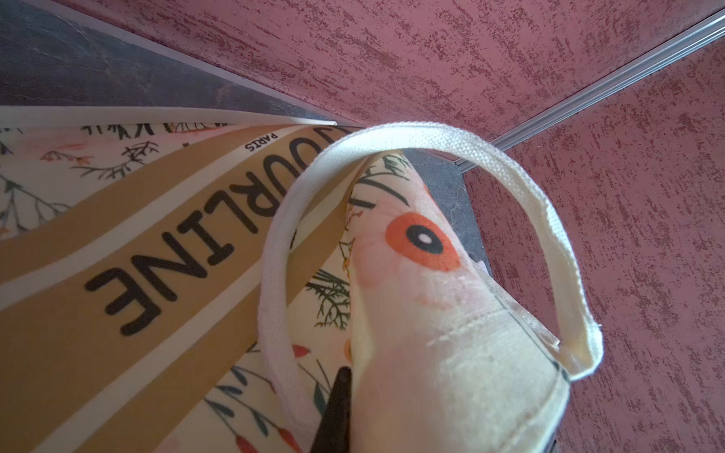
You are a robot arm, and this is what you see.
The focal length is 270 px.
- Which is further off, the spot at (478, 401) or the spot at (262, 7)? Reply in plain English.
- The spot at (262, 7).
- Tell me the distance from the viewpoint to the spot at (236, 6). Reply in plain English.
- Its depth is about 31.2 cm.
- Relative to the camera, is the spot at (132, 105) farther off than the spot at (652, 89)?
- no
- What's the camera's distance to the spot at (101, 305)? Reply in plain English.
- Close to 11.5 cm.
